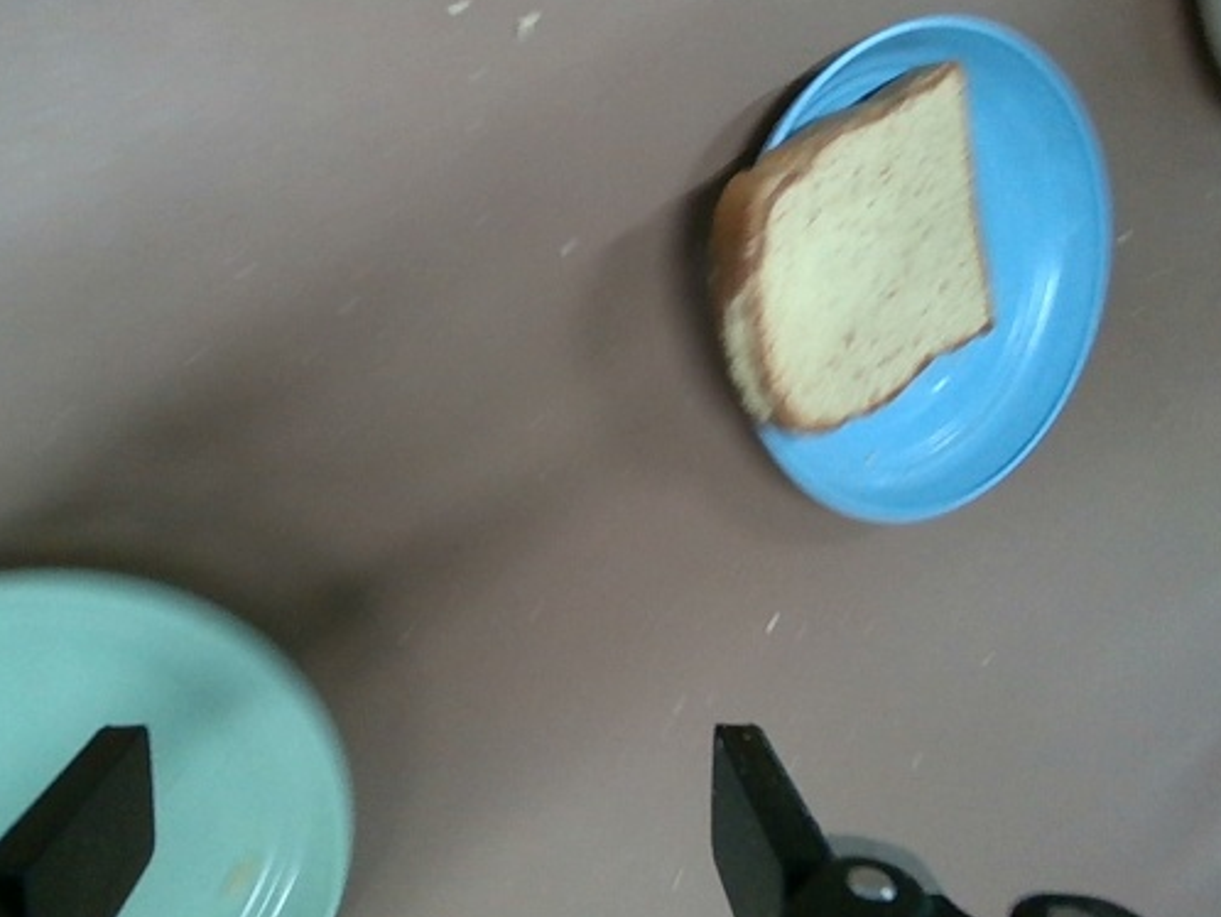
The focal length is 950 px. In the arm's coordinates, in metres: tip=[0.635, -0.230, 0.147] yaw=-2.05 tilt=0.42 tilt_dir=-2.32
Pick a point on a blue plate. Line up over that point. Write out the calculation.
Blue plate: pixel (915, 459)
Spot straight below the gripper: (266, 490)
Gap right in the image ≈ 0.275 m
Gap up in the image ≈ -0.022 m (measured in the arm's xy plane; from this camera angle, the point appears above the landing spot)
Image right, in the arm's axes = (cos(yaw), sin(yaw)) = (cos(-2.05), sin(-2.05)) = (-0.461, -0.887)
Image up, in the arm's axes = (-sin(yaw), cos(yaw)) = (0.887, -0.461)
Move = gap right · image right + gap up · image up = 0.275 · (-0.461, -0.887) + (-0.022) · (0.887, -0.461) = (-0.146, -0.234) m
Target = tip + move = (0.635, -0.230) + (-0.146, -0.234) = (0.489, -0.464) m
Length of the move = √((-0.146)² + (-0.234)²) = 0.276 m
Lined up before moving (within 0.02 m)? 0.276 ≥ 0.02, so no
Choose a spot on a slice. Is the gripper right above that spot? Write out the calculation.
Slice: pixel (849, 270)
Spot straight below the gripper: (266, 490)
Gap right in the image ≈ 0.200 m
Gap up in the image ≈ 0.064 m
Image right, in the arm's axes = (cos(yaw), sin(yaw)) = (cos(-2.05), sin(-2.05)) = (-0.461, -0.887)
Image up, in the arm's axes = (-sin(yaw), cos(yaw)) = (0.887, -0.461)
Move = gap right · image right + gap up · image up = 0.200 · (-0.461, -0.887) + 0.064 · (0.887, -0.461) = (-0.035, -0.207) m
Target = tip + move = (0.635, -0.230) + (-0.035, -0.207) = (0.600, -0.437) m
Length of the move = √((-0.035)² + (-0.207)²) = 0.210 m
Lined up (within 0.02 m)? 0.210 ≥ 0.02, so no
